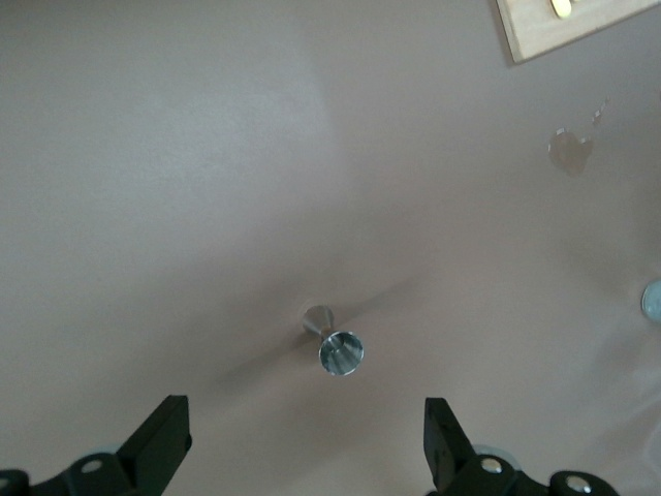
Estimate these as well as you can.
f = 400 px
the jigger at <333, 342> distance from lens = 45 cm
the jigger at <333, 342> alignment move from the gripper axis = right: 1 cm; down: 6 cm
